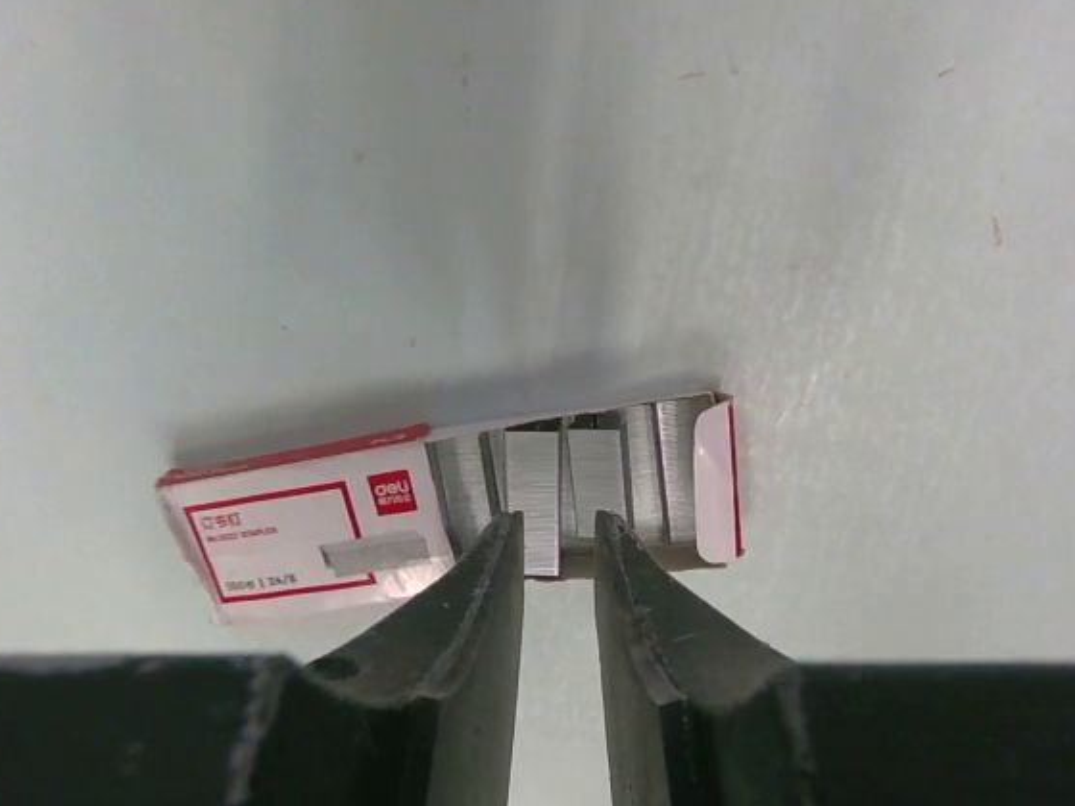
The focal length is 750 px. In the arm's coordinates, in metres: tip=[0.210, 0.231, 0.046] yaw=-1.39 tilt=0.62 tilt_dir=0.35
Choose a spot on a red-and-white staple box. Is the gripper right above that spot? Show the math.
Red-and-white staple box: pixel (306, 522)
Spot straight below the gripper: (572, 486)
Error right in the image ≈ -0.061 m
Error up in the image ≈ -0.007 m
Image right, in the arm's axes = (cos(yaw), sin(yaw)) = (cos(-1.39), sin(-1.39)) = (0.180, -0.984)
Image up, in the arm's axes = (-sin(yaw), cos(yaw)) = (0.984, 0.180)
Move = error right × image right + error up × image up = -0.061 × (0.180, -0.984) + (-0.007) × (0.984, 0.180) = (-0.018, 0.059) m
Target = tip + move = (0.210, 0.231) + (-0.018, 0.059) = (0.192, 0.290) m
Length of the move = √((-0.018)² + 0.059²) = 0.062 m
Lined up (within 0.02 m)? 0.062 ≥ 0.02, so no
